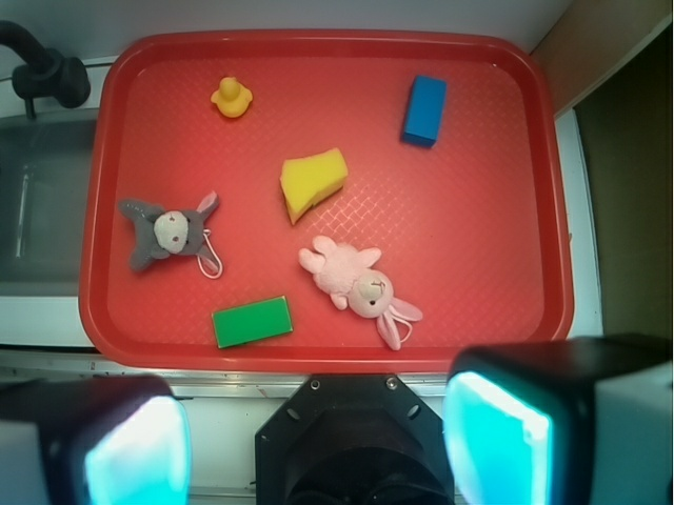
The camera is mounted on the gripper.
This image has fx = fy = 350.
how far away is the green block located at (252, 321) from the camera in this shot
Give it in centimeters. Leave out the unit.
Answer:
27.4
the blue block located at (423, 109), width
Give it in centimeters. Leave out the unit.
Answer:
3.1
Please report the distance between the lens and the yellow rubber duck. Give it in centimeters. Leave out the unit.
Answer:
29.7
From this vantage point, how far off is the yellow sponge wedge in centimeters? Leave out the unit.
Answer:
27.4
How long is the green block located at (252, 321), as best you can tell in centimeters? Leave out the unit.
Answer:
6.1
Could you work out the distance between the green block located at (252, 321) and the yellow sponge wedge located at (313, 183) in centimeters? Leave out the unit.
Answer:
11.9
